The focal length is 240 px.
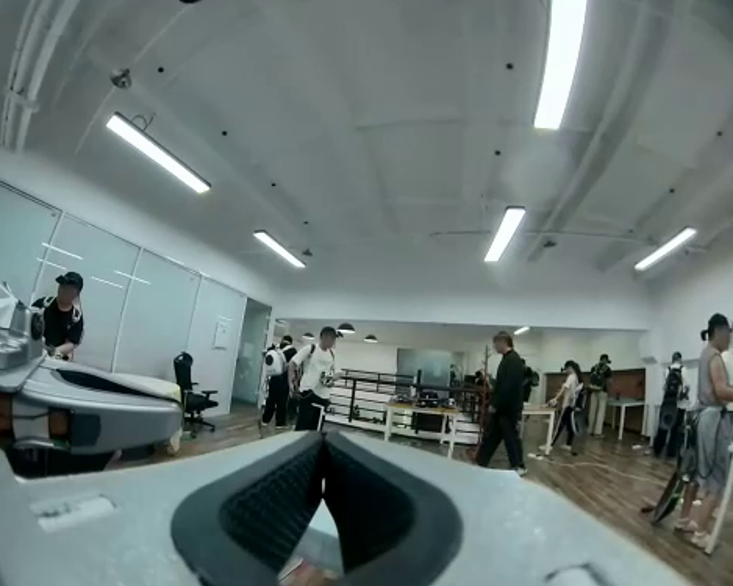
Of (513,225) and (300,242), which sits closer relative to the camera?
(513,225)

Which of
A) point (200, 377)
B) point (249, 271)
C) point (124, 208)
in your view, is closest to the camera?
point (124, 208)

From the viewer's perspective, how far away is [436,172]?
116.40 inches

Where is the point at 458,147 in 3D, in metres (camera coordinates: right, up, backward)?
(1.108, 1.683, -2.540)

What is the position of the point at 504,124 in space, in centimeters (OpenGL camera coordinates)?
(148.6, 176.1, -211.9)

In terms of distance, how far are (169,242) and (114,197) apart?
3.267ft

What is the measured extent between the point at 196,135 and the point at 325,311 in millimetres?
3839

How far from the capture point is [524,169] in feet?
8.572

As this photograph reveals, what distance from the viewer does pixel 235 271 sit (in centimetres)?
396.2

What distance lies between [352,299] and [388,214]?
185.3 centimetres

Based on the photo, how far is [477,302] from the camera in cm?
433.2

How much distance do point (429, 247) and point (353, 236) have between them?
148.3 centimetres

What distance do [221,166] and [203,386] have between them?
11.316ft

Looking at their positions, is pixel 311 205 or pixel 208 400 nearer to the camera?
pixel 208 400

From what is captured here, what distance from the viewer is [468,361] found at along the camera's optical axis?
7.119m

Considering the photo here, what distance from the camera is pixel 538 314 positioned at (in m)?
4.007

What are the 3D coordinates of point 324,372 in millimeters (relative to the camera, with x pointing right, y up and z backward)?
(-460, -898, -2525)

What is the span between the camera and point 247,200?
3.489 metres

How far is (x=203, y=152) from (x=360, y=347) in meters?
6.743

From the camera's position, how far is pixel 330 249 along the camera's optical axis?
509.1 centimetres

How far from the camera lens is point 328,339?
106.69 inches

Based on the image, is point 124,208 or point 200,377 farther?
point 200,377

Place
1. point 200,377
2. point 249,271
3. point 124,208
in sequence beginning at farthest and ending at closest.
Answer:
point 249,271
point 200,377
point 124,208
